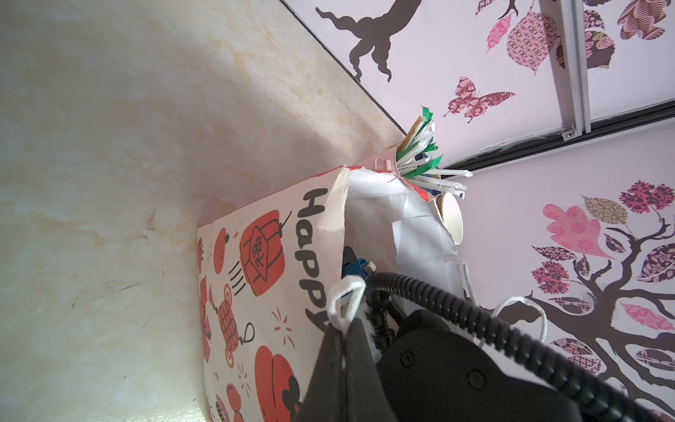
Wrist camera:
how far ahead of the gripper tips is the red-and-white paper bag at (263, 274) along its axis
Around 5.4 cm forward.
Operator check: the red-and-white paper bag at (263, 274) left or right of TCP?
Confirmed: left.
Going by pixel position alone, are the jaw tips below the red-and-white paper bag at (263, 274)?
Yes.
